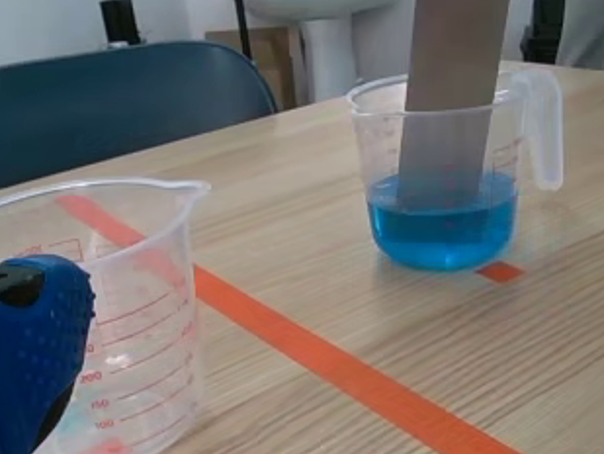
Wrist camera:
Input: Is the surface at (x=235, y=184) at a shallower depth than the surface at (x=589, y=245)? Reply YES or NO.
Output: NO
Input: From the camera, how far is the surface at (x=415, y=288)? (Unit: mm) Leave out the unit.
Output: 385
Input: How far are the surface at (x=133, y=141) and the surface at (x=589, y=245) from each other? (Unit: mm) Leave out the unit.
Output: 461
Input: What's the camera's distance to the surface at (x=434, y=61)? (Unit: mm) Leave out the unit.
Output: 380
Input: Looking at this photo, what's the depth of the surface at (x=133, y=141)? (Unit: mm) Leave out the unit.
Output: 738
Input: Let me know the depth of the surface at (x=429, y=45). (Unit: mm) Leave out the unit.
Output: 379
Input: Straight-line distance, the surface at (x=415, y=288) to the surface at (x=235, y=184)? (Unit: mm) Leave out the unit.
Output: 224
